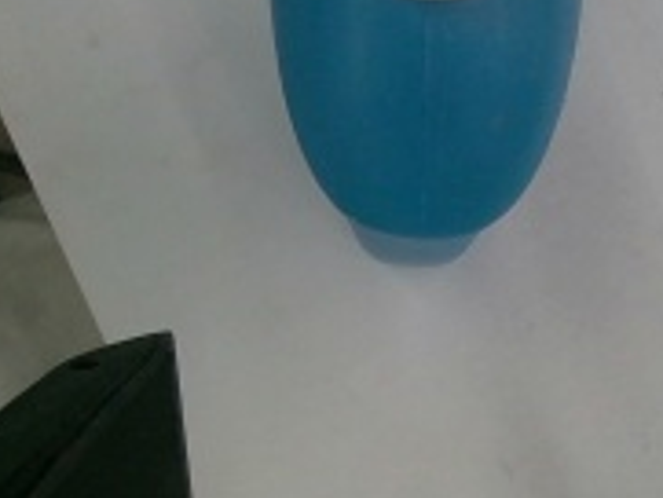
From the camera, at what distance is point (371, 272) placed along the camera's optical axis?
29.0 centimetres

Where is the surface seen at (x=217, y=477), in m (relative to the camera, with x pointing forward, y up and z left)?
(0.292, -0.083, 0.040)

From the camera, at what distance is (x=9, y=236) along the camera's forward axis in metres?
0.452

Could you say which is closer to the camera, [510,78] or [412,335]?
[510,78]

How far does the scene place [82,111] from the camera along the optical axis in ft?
0.997

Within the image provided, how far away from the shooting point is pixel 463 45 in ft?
0.427

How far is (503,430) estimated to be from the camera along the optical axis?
0.282 meters

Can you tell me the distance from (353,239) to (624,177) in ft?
0.334

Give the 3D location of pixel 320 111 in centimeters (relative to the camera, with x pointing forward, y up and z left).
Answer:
(14.3, 2.4, 0.1)

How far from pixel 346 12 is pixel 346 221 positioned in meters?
0.164

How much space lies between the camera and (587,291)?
0.282 meters

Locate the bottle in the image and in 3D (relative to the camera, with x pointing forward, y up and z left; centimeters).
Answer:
(430, 86), at (13.3, 2.7, -1.7)

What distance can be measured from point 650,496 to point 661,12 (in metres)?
0.179

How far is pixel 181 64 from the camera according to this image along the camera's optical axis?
11.87 inches

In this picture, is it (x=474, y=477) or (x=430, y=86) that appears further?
(x=474, y=477)

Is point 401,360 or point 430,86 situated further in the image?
point 401,360

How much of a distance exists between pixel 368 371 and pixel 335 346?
0.59 inches

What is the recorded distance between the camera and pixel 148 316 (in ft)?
0.977
